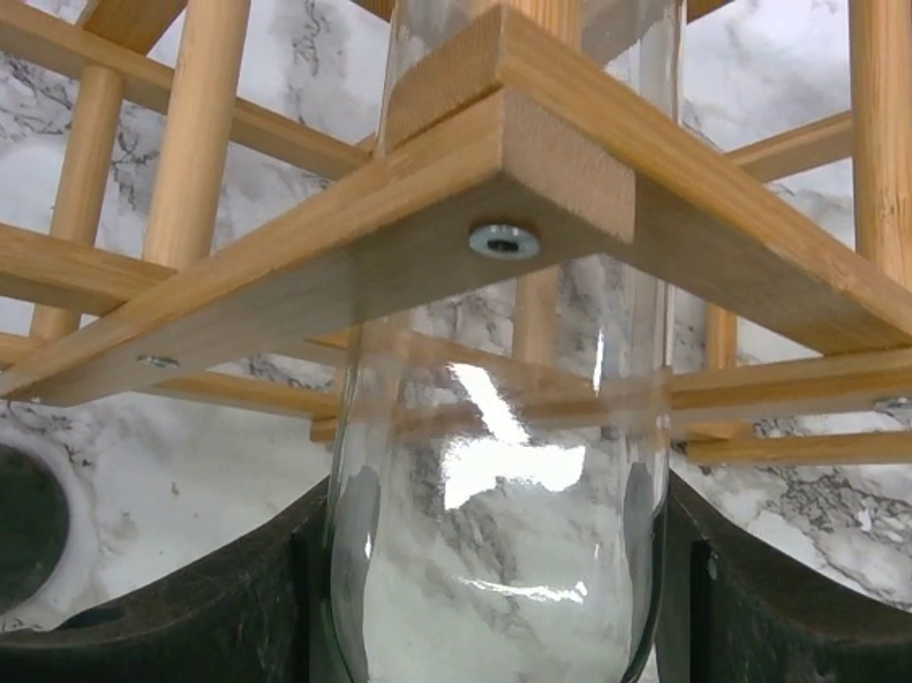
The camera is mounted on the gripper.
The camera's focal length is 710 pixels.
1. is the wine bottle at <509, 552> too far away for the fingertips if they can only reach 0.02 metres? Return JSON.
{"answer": true}
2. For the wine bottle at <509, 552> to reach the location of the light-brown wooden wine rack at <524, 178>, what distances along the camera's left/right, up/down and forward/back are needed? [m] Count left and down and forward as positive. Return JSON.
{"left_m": -0.003, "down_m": -0.043, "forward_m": -0.038}
